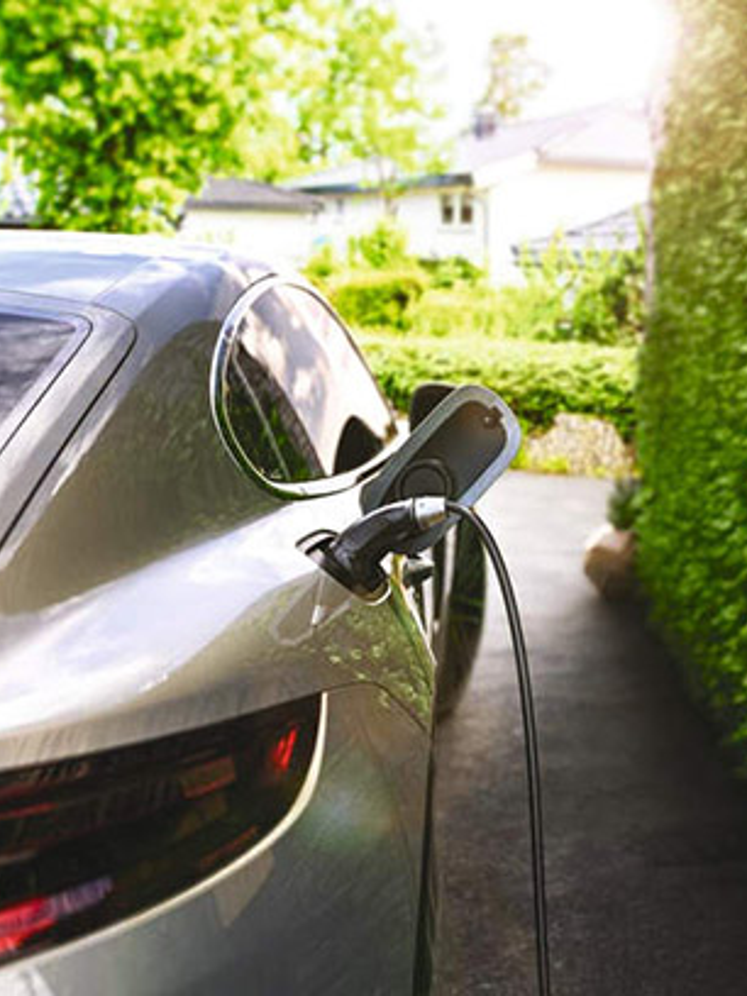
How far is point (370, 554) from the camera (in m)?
1.980
